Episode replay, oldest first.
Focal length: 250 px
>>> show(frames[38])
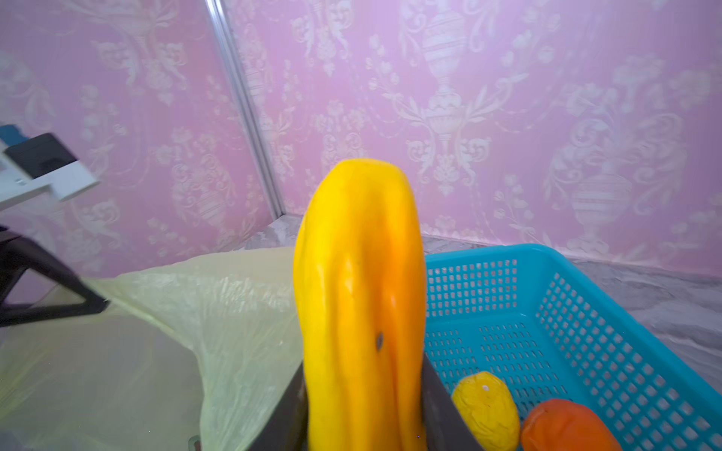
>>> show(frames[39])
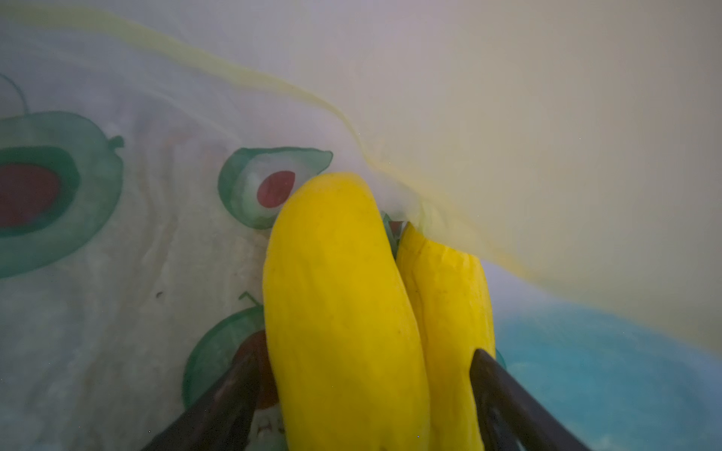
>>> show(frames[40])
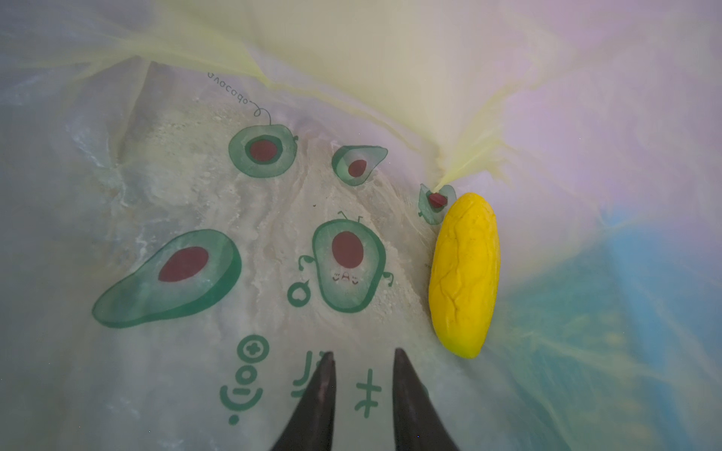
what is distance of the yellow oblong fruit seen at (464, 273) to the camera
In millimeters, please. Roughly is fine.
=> 185
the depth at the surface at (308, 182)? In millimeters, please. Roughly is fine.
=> 201
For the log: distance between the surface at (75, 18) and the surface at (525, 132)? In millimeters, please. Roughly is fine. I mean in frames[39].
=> 318
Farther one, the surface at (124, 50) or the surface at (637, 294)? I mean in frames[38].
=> surface at (124, 50)
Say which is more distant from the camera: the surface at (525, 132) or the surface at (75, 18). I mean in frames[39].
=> surface at (525, 132)
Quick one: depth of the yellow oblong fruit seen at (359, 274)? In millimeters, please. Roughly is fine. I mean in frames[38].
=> 71
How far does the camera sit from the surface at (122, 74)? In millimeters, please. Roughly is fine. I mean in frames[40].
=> 167
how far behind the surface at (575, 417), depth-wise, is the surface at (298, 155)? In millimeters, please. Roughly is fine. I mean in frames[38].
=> 564
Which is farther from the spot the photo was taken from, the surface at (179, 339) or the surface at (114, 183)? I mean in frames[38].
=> surface at (114, 183)
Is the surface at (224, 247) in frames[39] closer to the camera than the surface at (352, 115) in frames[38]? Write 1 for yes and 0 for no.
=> 1
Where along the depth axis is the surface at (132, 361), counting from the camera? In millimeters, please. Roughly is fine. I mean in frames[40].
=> 122
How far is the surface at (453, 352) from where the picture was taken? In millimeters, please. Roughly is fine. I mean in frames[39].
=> 96
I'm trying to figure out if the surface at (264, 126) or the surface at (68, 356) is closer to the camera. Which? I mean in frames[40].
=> surface at (68, 356)
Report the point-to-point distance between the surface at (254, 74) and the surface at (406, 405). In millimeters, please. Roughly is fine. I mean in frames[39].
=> 152
